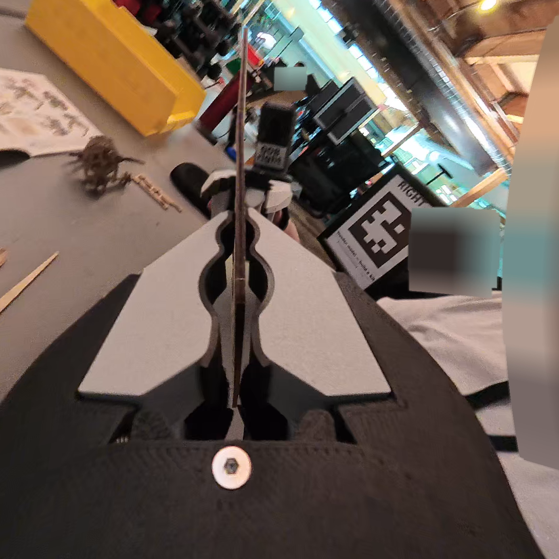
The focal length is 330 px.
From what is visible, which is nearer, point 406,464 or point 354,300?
point 406,464

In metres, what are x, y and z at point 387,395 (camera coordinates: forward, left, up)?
(0.070, -0.020, -0.022)

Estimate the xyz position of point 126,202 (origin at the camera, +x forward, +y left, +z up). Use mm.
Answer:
(399, 202, 104)

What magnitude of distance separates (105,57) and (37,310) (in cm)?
47.2

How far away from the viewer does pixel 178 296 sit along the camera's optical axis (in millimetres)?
86

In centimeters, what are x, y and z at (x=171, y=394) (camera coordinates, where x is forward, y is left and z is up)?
(6.8, 2.3, -2.3)

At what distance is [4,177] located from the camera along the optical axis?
10.68 inches

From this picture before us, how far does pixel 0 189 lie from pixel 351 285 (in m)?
0.335

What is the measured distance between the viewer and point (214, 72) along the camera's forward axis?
1241mm

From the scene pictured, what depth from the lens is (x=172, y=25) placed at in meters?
0.987

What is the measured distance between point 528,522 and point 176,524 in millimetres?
351

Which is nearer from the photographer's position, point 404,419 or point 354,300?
point 404,419

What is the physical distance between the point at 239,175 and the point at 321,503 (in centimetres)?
11.3

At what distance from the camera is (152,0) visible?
12.455 ft

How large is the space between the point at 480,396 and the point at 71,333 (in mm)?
406

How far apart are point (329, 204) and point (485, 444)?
2541mm

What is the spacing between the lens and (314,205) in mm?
2506

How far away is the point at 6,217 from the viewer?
254mm

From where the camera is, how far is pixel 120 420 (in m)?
0.061

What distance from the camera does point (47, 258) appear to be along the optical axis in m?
0.265
